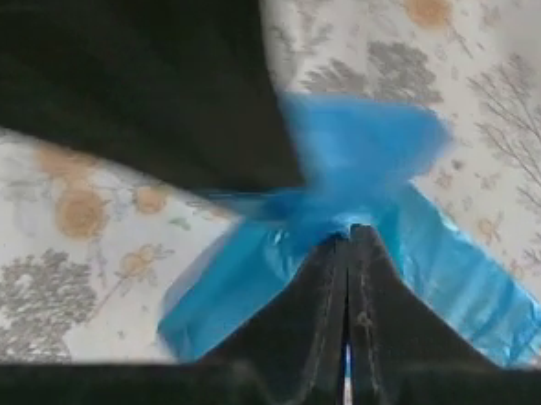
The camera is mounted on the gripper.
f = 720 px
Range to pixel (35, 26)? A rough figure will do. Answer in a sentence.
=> Looking through the camera, pixel (35, 26) is about 9cm away.
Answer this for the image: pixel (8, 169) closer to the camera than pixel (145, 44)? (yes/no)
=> no
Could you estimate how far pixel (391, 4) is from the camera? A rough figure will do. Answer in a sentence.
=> The distance between the lens and pixel (391, 4) is 45cm.
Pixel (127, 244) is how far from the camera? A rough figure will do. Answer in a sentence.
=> The estimated depth of pixel (127, 244) from the camera is 43cm.
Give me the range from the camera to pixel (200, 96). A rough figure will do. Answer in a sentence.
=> The estimated depth of pixel (200, 96) from the camera is 12cm.
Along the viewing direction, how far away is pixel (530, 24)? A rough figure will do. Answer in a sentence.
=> The scene depth at pixel (530, 24) is 45cm.
